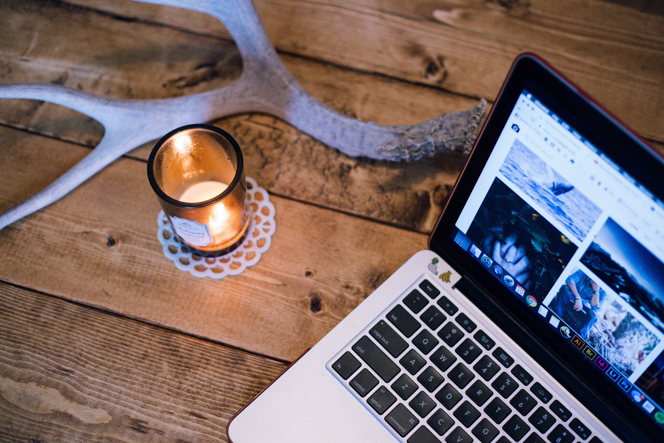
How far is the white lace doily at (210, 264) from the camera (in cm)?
60.6
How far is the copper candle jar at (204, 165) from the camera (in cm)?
55.2
